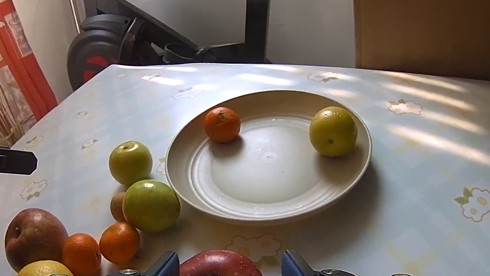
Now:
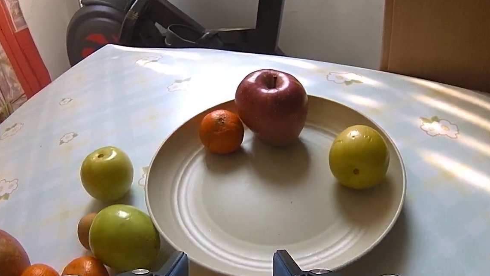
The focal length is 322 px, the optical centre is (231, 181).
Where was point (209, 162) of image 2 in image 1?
[214, 149]
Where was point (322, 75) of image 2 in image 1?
[304, 76]
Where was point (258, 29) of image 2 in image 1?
[247, 43]
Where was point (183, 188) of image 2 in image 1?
[195, 169]
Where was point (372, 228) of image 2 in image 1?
[347, 183]
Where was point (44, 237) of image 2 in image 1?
[78, 220]
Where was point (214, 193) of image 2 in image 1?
[220, 171]
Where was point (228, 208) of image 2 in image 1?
[233, 180]
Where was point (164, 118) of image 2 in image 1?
[173, 120]
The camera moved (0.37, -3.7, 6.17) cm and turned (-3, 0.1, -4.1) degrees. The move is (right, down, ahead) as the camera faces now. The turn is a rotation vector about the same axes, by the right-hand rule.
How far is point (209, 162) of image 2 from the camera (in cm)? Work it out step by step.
In image 1: (214, 149)
Lens distortion: small
With the camera's turn undone = (214, 149) rotated by (3, -0.1, 4.1) degrees = (216, 131)
Shift in y = 131 - 162 = -31 px
Pixels from centre = 131 - 181 = -50 px
Depth = (focal length × move down - pixels from centre × move ahead) / shift = (322 × (-3.7) - (-50) × 6.17) / (-31) = (-1191.4 - (-308.5)) / (-31) = -882.9 / (-31) = 28.5 cm
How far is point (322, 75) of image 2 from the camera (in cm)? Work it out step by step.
In image 1: (304, 76)
Lens distortion: too large to triangulate
Depth by eye ≈ 37.5 cm
